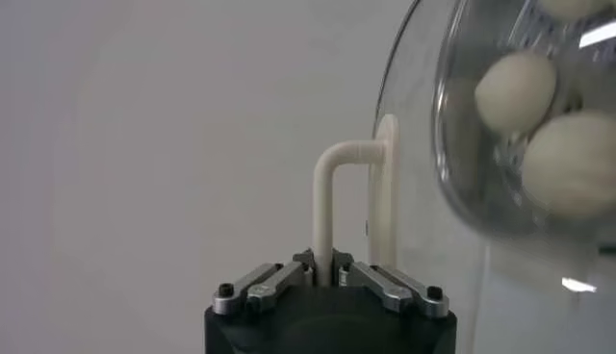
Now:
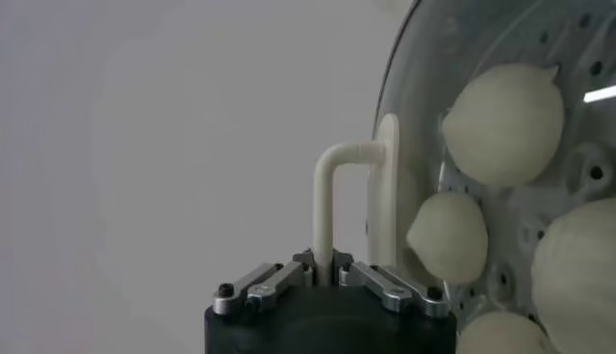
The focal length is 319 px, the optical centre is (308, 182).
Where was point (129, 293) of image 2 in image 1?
[176, 192]
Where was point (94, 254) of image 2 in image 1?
[149, 152]
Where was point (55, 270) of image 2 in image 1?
[111, 162]
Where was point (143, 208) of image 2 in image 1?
[199, 114]
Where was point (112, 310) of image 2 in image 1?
[159, 205]
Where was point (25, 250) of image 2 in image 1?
[86, 140]
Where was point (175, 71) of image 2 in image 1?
out of view
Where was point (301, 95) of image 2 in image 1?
[356, 28]
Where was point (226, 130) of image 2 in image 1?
[283, 51]
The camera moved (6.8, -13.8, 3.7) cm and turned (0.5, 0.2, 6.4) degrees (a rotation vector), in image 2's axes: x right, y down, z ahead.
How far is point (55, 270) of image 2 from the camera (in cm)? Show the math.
Same point in image 1: (111, 162)
Lens distortion: small
With the camera's turn undone = (111, 162) rotated by (-0.5, -0.2, -6.4) degrees = (109, 187)
Disparity in y = 187 - 270 = -83 px
Pixels from centre = 187 - 182 = 5 px
Depth = (focal length · move down - pixels from centre · move ahead) / disparity = (319 · (-13.8) - 5 · 3.7) / (-83) = (-4402.2 - 18.5) / (-83) = -4420.7 / (-83) = 53.3 cm
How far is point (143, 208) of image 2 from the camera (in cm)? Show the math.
Same point in image 1: (199, 114)
Lens distortion: small
With the camera's turn undone = (199, 114) rotated by (-0.5, -0.2, -6.4) degrees = (191, 129)
Disparity in y = 129 - 208 = -79 px
Pixels from centre = 129 - 182 = -53 px
Depth = (focal length · move down - pixels from centre · move ahead) / disparity = (319 · (-13.8) - (-53) · 3.7) / (-79) = (-4402.2 - (-196.1)) / (-79) = -4206.1 / (-79) = 53.2 cm
